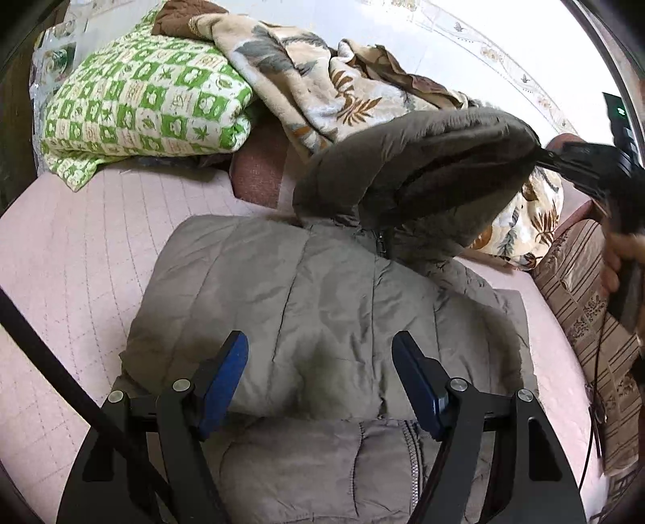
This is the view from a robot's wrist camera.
**What's the distance to the point at [238, 269] from the camera position?**
It's roughly 190 millimetres from the lens.

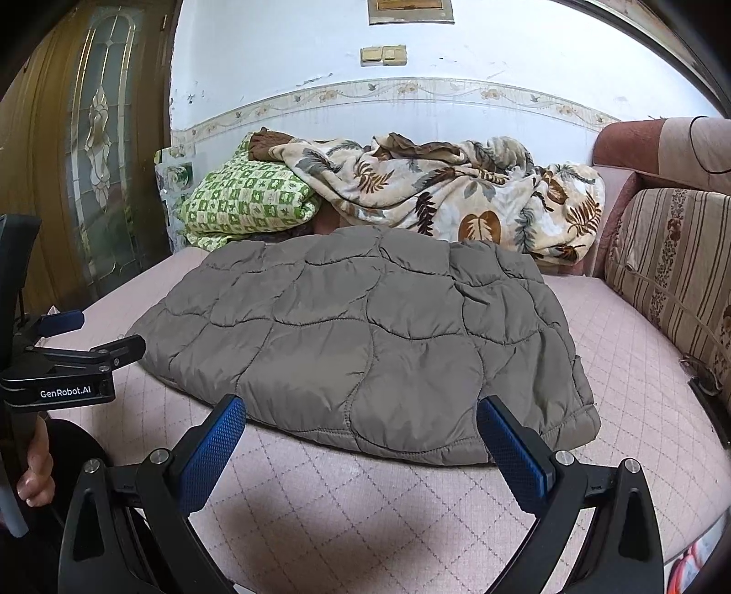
**What's the distance to the point at [487, 302] from the camera position?**
It's roughly 263 millimetres from the lens.

